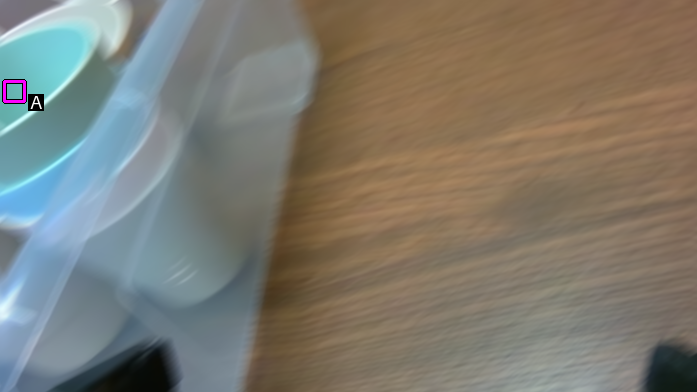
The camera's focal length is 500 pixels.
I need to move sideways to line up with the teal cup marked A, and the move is 16 centimeters to the left.
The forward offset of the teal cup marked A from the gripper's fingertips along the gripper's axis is 13 centimeters.
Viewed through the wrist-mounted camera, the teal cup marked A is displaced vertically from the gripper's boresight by 2 centimeters up.
